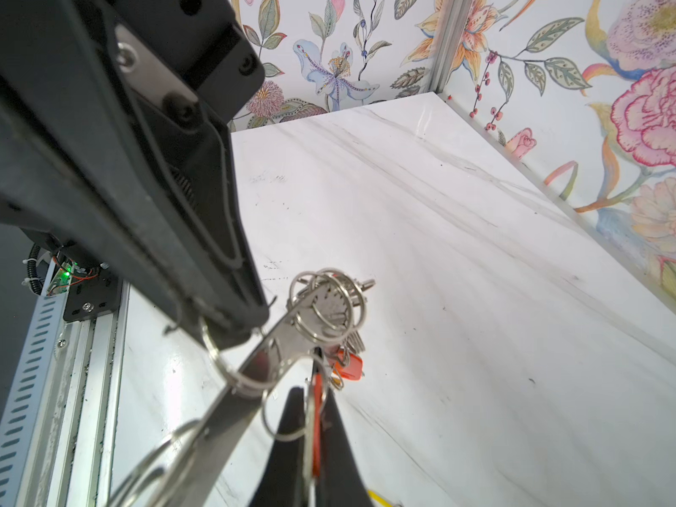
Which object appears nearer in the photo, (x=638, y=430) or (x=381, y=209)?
(x=638, y=430)

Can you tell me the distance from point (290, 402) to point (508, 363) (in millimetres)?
372

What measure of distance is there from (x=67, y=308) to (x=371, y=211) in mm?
472

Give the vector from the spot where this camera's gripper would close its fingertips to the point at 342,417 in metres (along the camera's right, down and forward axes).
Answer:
(0.014, 0.124, 0.230)

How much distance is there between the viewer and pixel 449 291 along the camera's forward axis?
42.2 cm

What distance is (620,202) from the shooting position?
497 mm

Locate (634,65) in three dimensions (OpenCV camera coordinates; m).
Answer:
(0.414, -0.249, 0.438)

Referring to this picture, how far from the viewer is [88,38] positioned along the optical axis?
48 mm

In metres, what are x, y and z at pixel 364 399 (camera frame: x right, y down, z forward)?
(0.028, 0.155, 0.338)

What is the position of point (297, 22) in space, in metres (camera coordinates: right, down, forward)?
(-0.084, -0.442, 0.551)

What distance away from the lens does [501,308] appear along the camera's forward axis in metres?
0.414

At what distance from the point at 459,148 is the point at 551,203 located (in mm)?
186

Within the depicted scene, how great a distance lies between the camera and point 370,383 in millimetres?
347

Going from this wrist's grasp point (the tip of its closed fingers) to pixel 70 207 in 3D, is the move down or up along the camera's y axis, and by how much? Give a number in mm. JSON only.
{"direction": "up", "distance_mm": 54}

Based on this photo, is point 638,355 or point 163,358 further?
point 638,355

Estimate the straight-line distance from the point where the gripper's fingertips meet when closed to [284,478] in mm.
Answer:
35

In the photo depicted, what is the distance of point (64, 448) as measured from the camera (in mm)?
285

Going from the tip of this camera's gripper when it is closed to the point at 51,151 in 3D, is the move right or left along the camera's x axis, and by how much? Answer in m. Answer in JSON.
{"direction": "left", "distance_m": 0.045}

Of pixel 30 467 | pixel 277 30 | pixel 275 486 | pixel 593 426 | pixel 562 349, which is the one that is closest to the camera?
pixel 275 486

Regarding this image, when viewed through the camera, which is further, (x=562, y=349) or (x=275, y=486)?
(x=562, y=349)

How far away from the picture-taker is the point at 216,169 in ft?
0.285

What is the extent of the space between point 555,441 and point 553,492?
0.146ft

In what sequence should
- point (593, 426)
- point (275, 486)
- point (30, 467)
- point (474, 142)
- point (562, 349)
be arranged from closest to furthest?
point (275, 486) < point (30, 467) < point (593, 426) < point (562, 349) < point (474, 142)

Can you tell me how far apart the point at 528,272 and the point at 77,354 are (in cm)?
62.8

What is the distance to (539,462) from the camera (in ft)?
1.057

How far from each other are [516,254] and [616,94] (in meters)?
0.269

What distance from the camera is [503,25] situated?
0.581m
